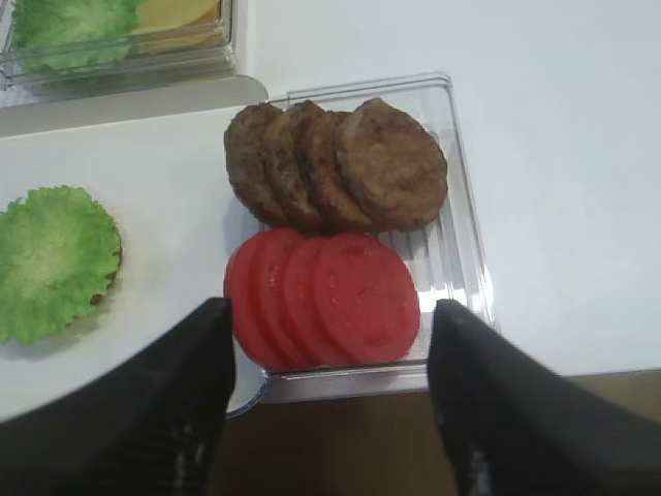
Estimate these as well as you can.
**Along the tool's pointing axis, how far past the tip is the top slice?**
About 6.5in.

**Is the tool tip left of the top slice? Yes or no?**
Yes.

**Give me the side offset to the tomato box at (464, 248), measured from the fingertips.**
Right: 3.6in.

**The ruffled green lettuce round, relative to the gripper: left side or right side?**
Left.

**Depth reading at the ruffled green lettuce round?**
About 13.9in.

